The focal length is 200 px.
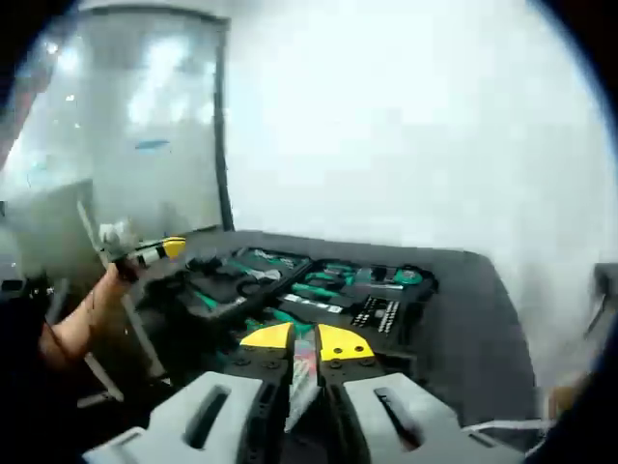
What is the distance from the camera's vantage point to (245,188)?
1.052 meters

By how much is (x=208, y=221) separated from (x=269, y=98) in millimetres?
755

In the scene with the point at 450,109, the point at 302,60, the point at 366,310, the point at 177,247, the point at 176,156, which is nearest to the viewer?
the point at 366,310

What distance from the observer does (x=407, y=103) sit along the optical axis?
20.54 inches

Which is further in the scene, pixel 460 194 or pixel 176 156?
pixel 176 156

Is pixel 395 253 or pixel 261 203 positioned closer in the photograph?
pixel 395 253

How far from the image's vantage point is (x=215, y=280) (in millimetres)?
434

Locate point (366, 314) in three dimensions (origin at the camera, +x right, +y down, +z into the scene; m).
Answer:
(0.093, 0.130, 0.292)

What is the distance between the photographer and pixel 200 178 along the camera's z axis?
1.015m

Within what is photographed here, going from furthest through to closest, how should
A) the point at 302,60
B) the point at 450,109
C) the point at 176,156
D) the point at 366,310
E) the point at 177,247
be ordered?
the point at 176,156, the point at 302,60, the point at 450,109, the point at 177,247, the point at 366,310

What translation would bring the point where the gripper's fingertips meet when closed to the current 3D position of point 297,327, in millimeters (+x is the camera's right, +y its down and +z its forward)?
(-24, 86, 151)

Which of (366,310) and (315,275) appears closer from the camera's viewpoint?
(366,310)

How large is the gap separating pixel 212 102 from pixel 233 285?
1.133m

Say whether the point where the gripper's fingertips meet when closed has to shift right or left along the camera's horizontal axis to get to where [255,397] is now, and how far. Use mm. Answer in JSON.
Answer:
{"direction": "left", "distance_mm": 27}

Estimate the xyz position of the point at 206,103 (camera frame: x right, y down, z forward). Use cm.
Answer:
(-59.9, -75.6, 93.8)

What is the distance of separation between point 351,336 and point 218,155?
1231 mm

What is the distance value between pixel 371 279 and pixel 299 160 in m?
0.597

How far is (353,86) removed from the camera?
0.605 meters

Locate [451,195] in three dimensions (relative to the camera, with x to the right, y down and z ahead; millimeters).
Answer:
(455, -111, 522)

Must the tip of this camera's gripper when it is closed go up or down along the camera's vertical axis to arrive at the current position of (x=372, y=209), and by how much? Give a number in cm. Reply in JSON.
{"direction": "up", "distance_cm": 13.2}

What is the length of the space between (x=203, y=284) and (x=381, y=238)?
1.923ft

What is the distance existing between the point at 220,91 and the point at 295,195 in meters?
0.877

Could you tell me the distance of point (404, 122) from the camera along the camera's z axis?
55.1cm

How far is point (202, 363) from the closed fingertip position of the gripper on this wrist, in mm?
200

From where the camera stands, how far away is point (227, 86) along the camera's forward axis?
98.1 centimetres

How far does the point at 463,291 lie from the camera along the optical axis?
12.03 inches

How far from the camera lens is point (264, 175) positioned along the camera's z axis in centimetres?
95.5
